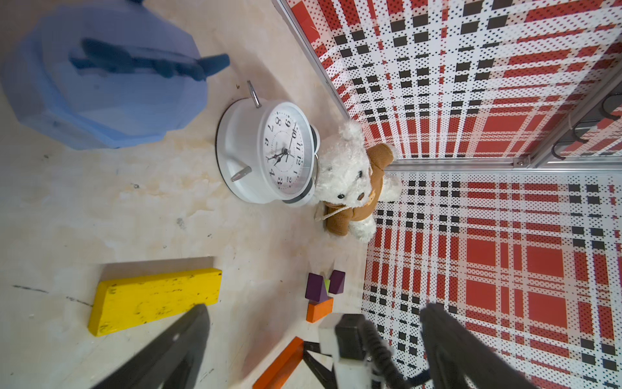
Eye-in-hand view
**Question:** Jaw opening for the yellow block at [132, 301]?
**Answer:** 1.3 inches

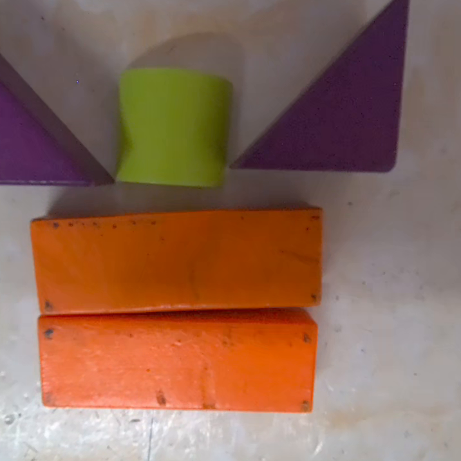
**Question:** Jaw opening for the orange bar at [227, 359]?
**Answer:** 1.2 inches

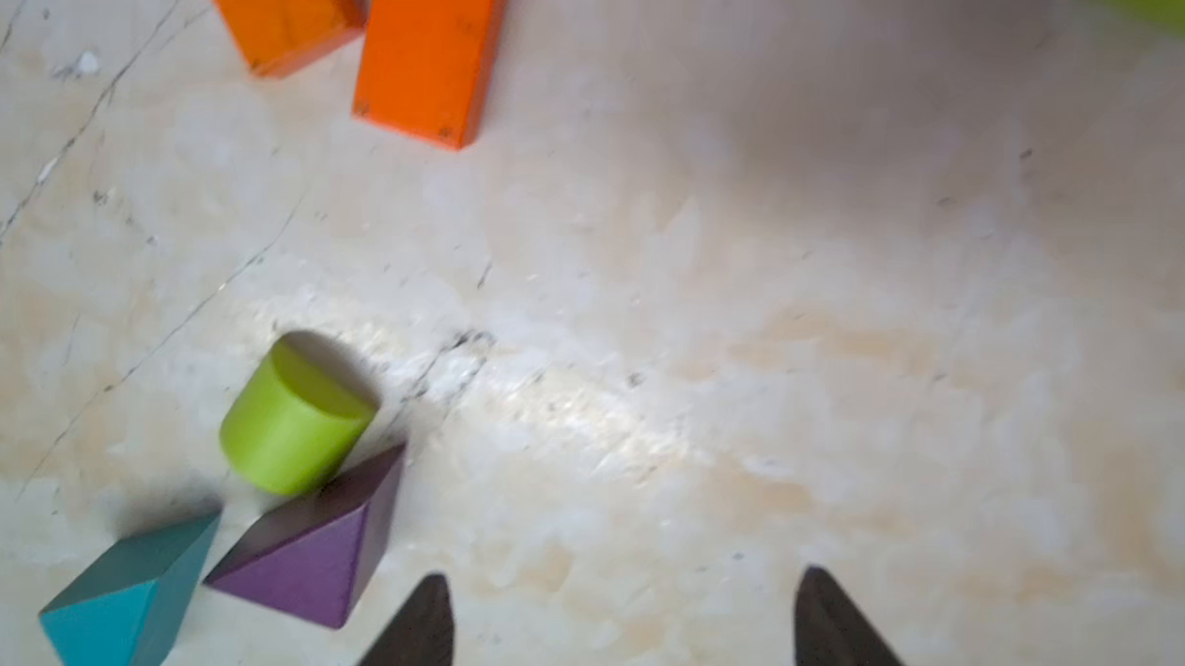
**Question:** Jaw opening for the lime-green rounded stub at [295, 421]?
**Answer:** 1.3 inches

